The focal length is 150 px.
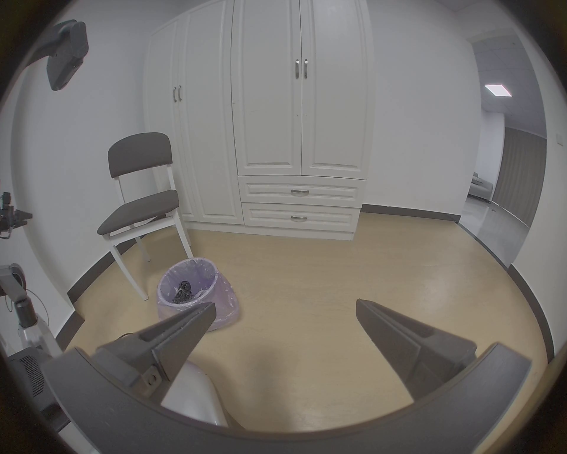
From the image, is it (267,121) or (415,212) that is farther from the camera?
(415,212)

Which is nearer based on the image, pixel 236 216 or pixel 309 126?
pixel 309 126

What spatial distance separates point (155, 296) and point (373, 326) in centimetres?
97.6

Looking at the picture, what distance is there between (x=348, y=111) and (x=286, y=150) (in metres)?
0.401

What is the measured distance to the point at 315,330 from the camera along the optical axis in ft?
1.755

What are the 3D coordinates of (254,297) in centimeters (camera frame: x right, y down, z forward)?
(-13.6, 33.0, 68.2)

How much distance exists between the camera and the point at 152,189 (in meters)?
1.177

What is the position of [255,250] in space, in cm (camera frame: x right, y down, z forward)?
(-18.3, 15.0, 99.6)

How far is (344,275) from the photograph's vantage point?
0.784 meters

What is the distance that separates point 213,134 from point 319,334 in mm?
1183

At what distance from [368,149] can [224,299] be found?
99.6 centimetres

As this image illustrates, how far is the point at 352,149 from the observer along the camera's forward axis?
756 millimetres

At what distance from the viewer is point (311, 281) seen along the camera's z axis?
2.491 ft

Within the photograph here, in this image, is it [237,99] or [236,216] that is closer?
[237,99]

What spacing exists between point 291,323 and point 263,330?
0.388ft

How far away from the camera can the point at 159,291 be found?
0.405 metres

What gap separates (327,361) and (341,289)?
0.351 metres

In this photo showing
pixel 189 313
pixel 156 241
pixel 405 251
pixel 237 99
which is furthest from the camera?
pixel 156 241

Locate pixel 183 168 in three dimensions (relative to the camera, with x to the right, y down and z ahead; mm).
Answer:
(-725, -430, 948)

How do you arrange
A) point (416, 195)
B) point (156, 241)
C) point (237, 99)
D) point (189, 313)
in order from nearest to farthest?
point (189, 313) < point (237, 99) < point (156, 241) < point (416, 195)

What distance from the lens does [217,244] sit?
1051 millimetres

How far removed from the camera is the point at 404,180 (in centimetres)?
123.3

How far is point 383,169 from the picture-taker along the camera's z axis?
123.5 centimetres
